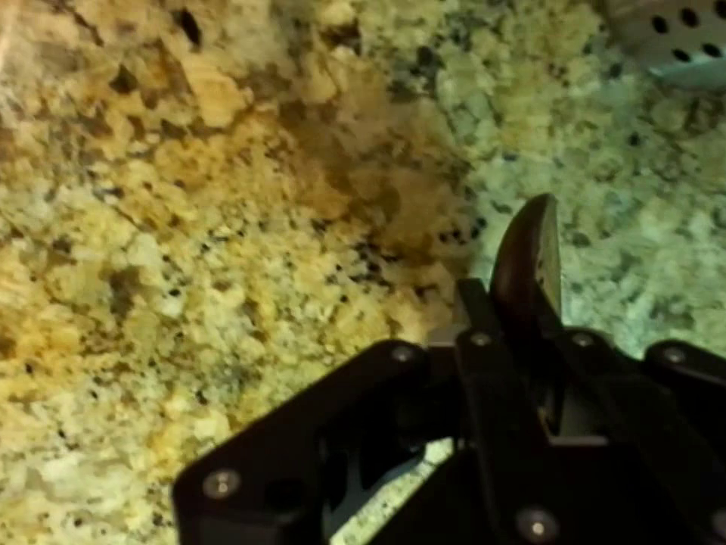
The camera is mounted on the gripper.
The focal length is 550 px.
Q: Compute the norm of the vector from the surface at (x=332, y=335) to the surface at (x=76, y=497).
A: 119 millimeters
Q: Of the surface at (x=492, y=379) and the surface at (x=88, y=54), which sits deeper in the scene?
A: The surface at (x=88, y=54)
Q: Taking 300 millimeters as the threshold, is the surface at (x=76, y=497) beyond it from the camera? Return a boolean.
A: False
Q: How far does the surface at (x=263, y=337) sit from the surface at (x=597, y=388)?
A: 155 millimeters
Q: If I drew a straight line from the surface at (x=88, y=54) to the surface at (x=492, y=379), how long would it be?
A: 175 millimeters
